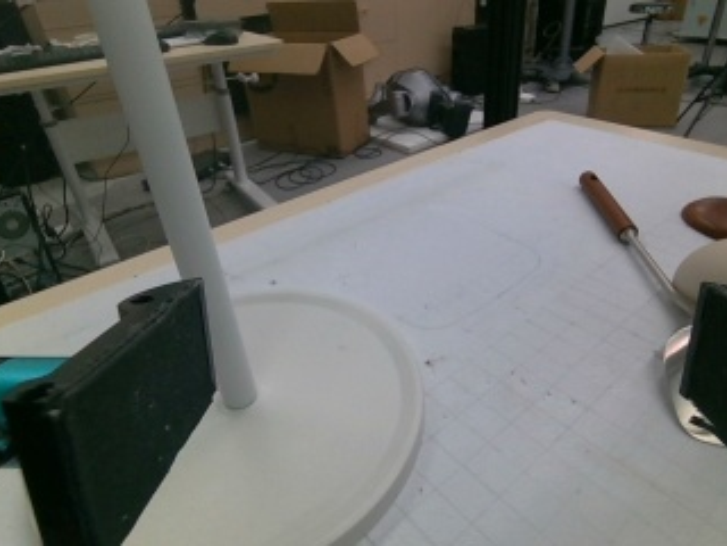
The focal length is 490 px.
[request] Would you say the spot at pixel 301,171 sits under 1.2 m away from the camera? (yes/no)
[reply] No
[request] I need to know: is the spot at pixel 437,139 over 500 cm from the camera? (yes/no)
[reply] No
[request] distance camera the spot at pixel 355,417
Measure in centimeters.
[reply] Approximately 26.7 cm
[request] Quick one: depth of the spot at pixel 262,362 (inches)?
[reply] Approximately 12.2 in
